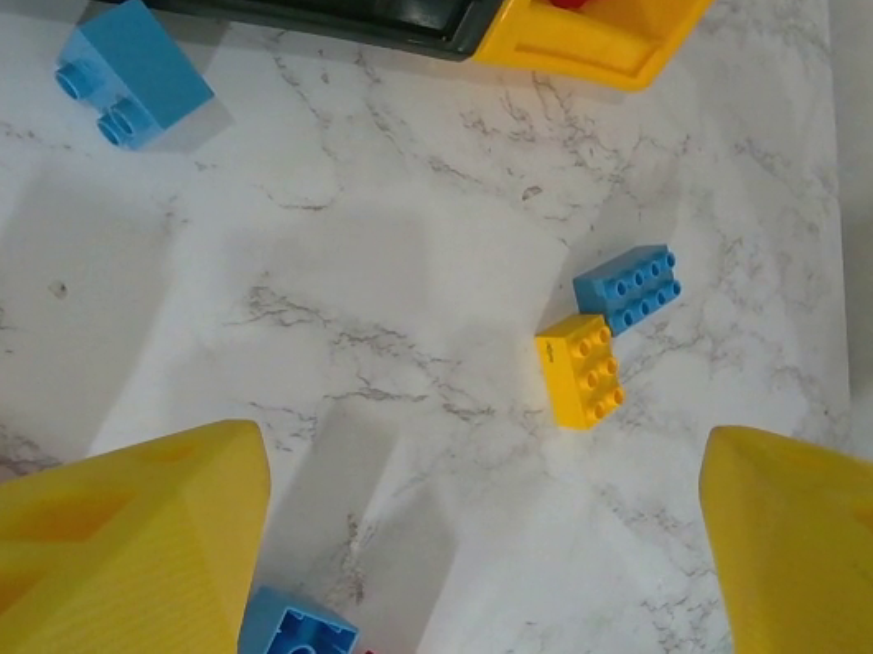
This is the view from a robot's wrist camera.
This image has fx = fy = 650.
Fill the blank with right or left so the sentence is incorrect for the camera view: 'The gripper is not to the ___ of the blue lego at [628, 285].'
left
If the gripper needs to retreat from the yellow lego at [582, 371], does it go left or right from the camera's viewpoint?
left
Which gripper side, right or left, should face away from the yellow lego at [582, 371] for a sideways push, as the camera sees it?
left
